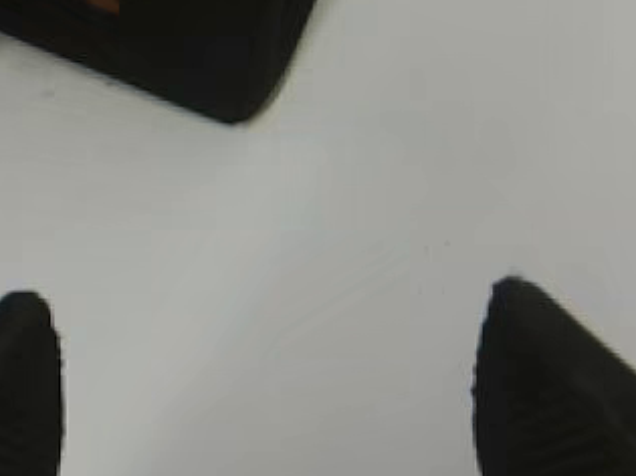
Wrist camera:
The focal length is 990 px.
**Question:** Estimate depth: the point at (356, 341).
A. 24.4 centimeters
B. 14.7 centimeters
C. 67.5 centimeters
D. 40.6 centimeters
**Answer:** D. 40.6 centimeters

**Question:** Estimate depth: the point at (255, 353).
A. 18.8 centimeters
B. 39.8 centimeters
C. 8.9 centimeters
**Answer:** B. 39.8 centimeters

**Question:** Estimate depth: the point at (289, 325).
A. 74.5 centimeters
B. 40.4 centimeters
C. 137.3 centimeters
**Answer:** B. 40.4 centimeters

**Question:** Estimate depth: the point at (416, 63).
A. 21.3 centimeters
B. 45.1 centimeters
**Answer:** B. 45.1 centimeters

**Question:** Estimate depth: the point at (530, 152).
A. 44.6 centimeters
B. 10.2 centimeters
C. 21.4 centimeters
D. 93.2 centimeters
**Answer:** A. 44.6 centimeters

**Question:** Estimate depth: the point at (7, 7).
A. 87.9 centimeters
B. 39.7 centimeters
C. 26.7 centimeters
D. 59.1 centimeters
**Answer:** B. 39.7 centimeters

